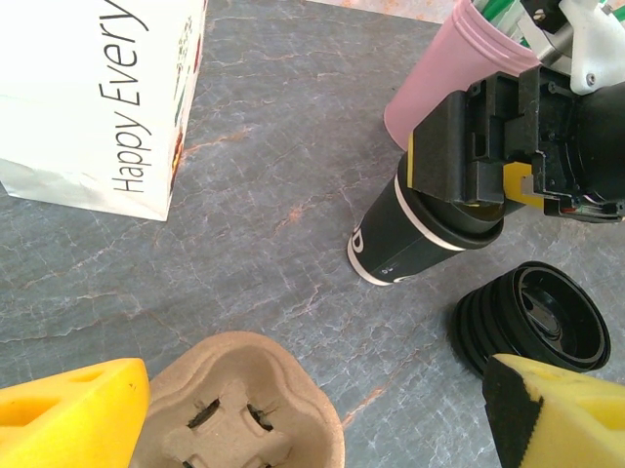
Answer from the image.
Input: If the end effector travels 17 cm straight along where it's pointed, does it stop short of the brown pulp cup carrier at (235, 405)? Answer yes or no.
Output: no
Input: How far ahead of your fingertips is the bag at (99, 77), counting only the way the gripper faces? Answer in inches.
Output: 5.3 in
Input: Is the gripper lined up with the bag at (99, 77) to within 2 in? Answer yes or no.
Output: no
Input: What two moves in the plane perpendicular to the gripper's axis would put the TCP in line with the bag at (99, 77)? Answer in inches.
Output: left: 4.2 in and up: 2.4 in
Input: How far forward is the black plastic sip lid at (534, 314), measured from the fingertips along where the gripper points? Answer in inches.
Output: 7.1 in
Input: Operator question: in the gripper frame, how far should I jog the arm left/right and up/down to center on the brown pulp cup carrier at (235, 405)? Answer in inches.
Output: left: 1.9 in and down: 5.0 in
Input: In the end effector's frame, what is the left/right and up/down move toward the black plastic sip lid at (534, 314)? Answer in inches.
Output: right: 7.0 in and down: 4.7 in
